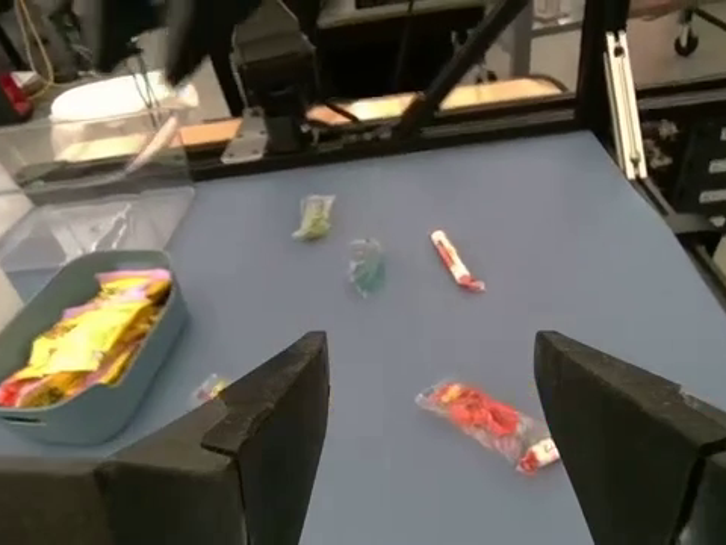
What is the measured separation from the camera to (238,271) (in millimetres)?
467

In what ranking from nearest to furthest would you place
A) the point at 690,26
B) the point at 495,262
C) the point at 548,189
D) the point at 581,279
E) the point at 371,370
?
the point at 371,370 < the point at 581,279 < the point at 495,262 < the point at 548,189 < the point at 690,26

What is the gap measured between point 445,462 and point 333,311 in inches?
6.23

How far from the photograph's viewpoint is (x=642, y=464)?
6.6 cm

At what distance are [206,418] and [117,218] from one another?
50.5cm

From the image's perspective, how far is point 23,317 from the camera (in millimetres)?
378

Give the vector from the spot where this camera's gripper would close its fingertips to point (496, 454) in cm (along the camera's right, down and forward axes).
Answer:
(6.5, 8.9, 17.9)

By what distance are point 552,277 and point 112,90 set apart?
1765mm

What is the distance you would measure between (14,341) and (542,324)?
0.389m

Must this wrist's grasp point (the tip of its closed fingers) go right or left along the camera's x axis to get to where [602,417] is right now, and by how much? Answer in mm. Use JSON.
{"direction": "right", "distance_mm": 23}

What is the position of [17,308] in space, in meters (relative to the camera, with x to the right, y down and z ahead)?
(-0.314, 0.032, 0.457)

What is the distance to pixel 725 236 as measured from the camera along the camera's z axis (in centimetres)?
63.4

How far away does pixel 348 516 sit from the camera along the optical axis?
27.7cm

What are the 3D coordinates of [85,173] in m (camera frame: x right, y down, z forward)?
(-0.363, -0.130, 0.658)

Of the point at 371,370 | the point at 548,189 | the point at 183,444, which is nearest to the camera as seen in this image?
the point at 183,444

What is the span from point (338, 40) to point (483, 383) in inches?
28.97

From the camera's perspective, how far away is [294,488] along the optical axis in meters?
0.082

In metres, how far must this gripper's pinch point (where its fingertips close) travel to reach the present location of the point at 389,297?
0.297

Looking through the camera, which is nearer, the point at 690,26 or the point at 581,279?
the point at 581,279

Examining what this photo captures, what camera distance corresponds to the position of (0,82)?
333.3 cm

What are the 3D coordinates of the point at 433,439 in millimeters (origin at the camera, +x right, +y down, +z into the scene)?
(44, 104, 303)

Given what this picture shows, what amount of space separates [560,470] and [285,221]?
0.353 m

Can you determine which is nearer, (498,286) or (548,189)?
(498,286)

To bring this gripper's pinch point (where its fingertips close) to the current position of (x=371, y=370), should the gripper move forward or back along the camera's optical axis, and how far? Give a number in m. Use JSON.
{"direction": "forward", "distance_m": 0.244}

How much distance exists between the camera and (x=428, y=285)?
1.339 ft

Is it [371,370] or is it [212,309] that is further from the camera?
[212,309]

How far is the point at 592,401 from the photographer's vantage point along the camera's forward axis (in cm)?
7.9
